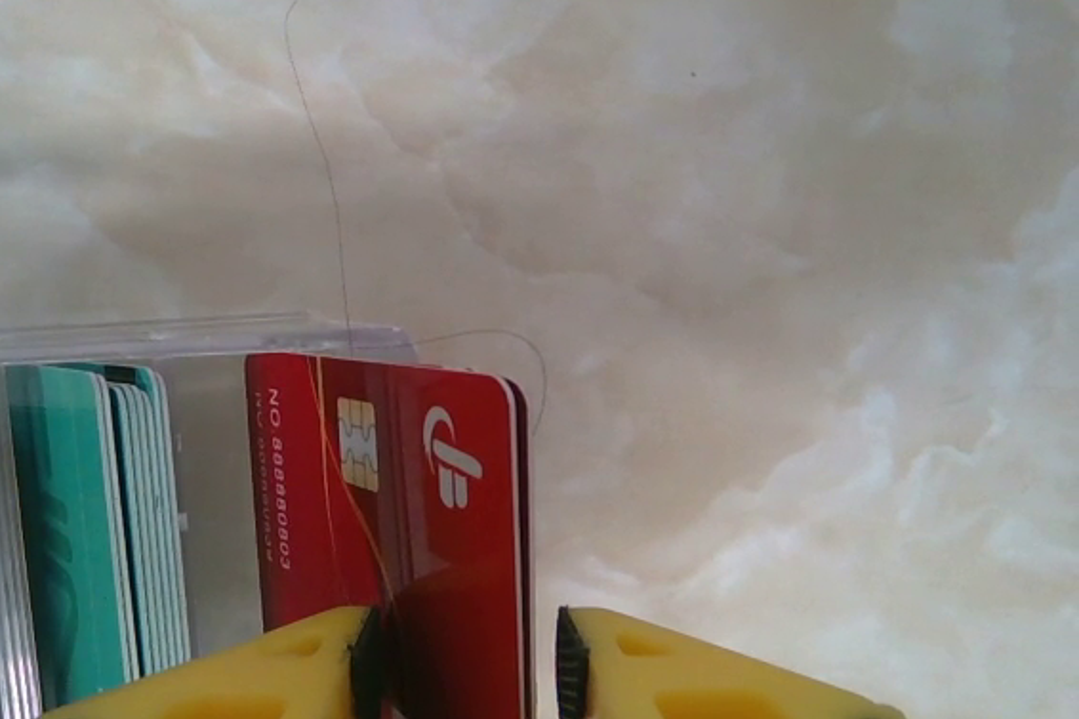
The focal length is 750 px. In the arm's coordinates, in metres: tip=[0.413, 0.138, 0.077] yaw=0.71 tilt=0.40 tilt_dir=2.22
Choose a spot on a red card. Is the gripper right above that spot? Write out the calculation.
Red card: pixel (389, 468)
Spot straight below the gripper: (474, 644)
Error right in the picture ≈ -0.011 m
Error up in the picture ≈ 0.023 m
Picture right, in the arm's axes = (cos(yaw), sin(yaw)) = (cos(0.71), sin(0.71)) = (0.758, 0.652)
Picture up, in the arm's axes = (-sin(yaw), cos(yaw)) = (-0.652, 0.758)
Move = error right × picture right + error up × picture up = -0.011 × (0.758, 0.652) + 0.023 × (-0.652, 0.758) = (-0.023, 0.010) m
Goal = tip + move = (0.413, 0.138) + (-0.023, 0.010) = (0.390, 0.148) m
Length of the move = √((-0.023)² + 0.010²) = 0.025 m
Lined up (within 0.02 m)? 0.025 ≥ 0.02, so no
